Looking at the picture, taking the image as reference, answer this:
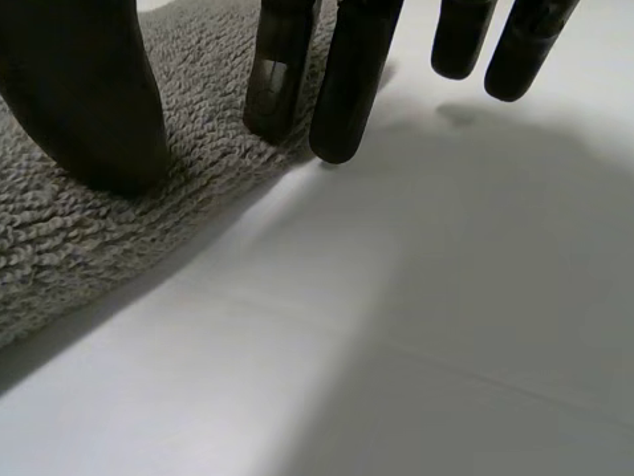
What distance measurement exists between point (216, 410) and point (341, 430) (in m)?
0.021

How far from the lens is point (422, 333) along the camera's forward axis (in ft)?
0.328

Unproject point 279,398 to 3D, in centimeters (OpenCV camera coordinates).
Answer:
(-0.6, 2.7, 9.0)

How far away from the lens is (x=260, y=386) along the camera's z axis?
0.303 feet

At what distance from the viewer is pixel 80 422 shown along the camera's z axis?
0.089 metres

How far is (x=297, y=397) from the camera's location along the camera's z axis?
0.296 ft

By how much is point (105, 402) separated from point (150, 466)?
0.016 metres

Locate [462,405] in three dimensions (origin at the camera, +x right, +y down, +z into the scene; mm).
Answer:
(24, 27, 87)

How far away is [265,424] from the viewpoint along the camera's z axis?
87 mm

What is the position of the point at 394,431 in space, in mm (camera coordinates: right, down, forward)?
(12, 31, 84)

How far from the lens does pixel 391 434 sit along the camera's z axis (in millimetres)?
84

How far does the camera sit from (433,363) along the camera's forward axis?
94mm

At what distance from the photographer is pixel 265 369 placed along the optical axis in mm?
95

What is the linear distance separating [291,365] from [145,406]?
0.026 meters

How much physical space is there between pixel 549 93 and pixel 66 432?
0.194m

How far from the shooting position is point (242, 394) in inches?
3.59
